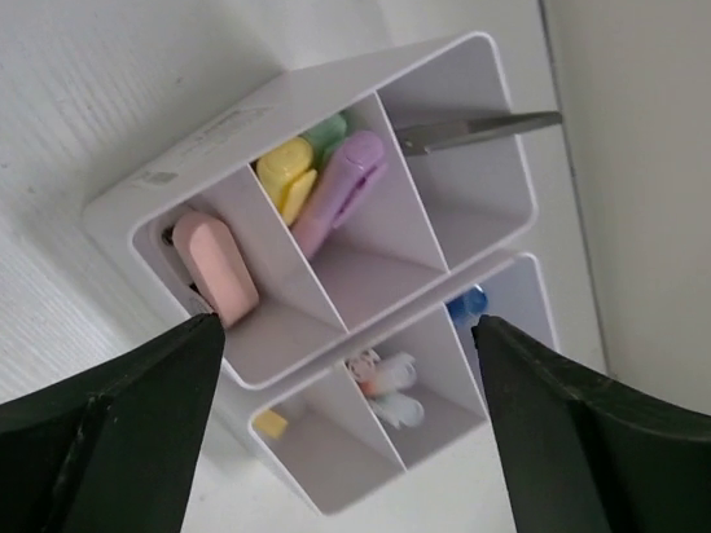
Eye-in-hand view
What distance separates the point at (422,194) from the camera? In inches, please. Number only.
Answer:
11
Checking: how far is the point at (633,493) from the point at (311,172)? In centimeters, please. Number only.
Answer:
16
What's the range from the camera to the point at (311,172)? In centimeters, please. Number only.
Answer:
19
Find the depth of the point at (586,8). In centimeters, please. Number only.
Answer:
44
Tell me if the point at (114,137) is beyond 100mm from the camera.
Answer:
Yep.
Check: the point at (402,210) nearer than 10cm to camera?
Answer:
Nope.
